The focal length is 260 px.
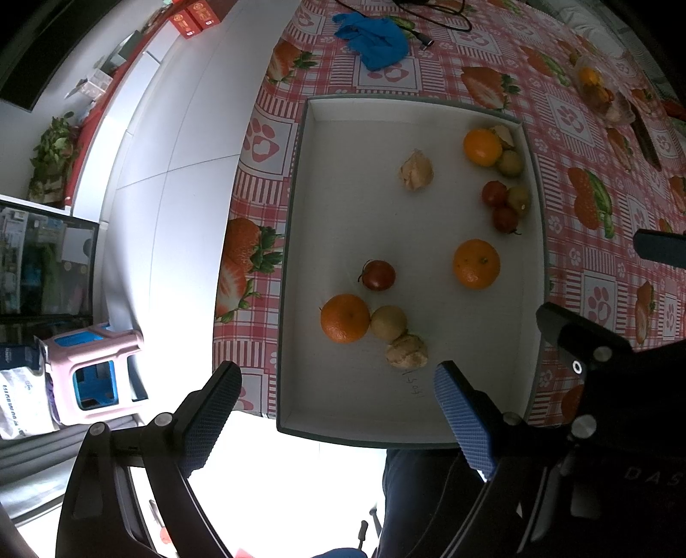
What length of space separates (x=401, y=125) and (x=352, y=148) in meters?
0.054

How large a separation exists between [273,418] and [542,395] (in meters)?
0.262

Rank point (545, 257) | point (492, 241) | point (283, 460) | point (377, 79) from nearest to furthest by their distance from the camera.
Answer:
point (545, 257), point (492, 241), point (377, 79), point (283, 460)

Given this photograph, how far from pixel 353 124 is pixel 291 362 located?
0.223m

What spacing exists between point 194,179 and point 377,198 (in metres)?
0.940

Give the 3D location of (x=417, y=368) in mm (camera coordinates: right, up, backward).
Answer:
(65, -60, -200)

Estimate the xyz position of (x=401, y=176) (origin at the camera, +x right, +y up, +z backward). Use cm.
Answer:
(5.1, 9.2, -19.0)

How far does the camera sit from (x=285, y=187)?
222mm

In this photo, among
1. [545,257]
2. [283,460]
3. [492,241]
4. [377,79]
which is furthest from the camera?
[283,460]

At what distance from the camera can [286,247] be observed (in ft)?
0.615

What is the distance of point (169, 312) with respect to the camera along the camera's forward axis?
2.797 ft

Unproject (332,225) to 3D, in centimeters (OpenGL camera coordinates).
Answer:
(-0.3, 5.6, -21.3)

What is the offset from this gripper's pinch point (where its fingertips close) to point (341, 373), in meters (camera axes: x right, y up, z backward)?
(0.004, -0.030, -0.079)

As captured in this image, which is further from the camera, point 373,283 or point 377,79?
point 377,79

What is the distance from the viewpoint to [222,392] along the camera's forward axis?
8.8cm

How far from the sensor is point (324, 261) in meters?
0.213

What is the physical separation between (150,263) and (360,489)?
1216 mm

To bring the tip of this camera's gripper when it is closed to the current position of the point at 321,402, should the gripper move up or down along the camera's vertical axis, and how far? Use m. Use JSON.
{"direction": "down", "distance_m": 0.058}

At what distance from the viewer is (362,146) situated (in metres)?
0.212

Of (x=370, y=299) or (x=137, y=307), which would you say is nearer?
(x=370, y=299)

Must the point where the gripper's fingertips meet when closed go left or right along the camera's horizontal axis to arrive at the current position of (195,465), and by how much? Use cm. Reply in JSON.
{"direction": "left", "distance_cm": 4.4}

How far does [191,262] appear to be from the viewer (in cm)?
84.0

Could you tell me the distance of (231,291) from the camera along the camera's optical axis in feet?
0.672

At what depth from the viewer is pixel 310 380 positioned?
21.2 cm

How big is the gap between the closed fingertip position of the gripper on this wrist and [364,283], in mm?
79

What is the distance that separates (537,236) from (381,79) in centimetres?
22.3
